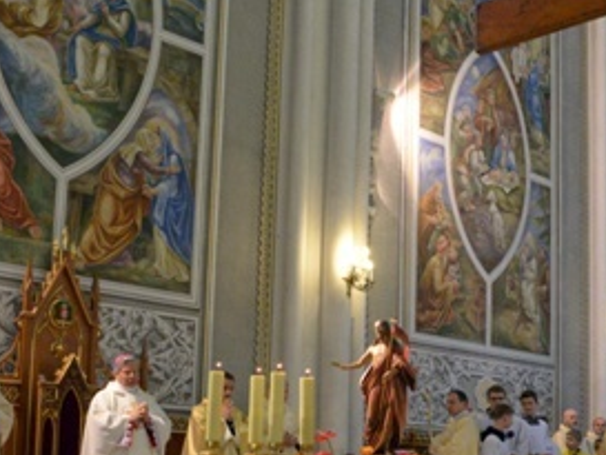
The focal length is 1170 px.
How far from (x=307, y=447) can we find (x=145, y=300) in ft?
15.4

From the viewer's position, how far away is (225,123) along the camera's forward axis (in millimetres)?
11571

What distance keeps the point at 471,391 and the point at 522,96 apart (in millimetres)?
3960

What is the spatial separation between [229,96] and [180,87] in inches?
25.0

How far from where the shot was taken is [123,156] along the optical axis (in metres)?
10.6

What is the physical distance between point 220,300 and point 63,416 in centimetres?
210

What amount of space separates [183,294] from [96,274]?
0.97 metres

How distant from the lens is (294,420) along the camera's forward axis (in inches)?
467

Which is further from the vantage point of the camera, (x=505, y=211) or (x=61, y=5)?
(x=505, y=211)

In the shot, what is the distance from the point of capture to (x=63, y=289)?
32.3 feet

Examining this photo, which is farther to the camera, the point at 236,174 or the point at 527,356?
the point at 527,356

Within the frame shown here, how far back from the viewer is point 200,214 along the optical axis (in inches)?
440

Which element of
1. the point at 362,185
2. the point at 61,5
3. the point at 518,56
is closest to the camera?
the point at 61,5

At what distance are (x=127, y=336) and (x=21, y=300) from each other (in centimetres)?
109

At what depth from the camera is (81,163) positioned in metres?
10.3

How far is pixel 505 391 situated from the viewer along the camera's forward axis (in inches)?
532

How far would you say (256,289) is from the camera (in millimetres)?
11574

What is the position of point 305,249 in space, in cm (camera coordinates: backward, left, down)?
(-1174, -3, 22)

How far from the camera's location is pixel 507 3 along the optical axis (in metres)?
5.47

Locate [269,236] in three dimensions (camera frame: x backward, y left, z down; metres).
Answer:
(-11.78, 0.33, 0.09)

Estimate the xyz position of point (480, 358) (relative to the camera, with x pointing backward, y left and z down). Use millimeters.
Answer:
(-13542, -2071, 1528)

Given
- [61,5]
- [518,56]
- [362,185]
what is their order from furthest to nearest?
1. [518,56]
2. [362,185]
3. [61,5]

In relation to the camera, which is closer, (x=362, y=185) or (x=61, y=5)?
(x=61, y=5)
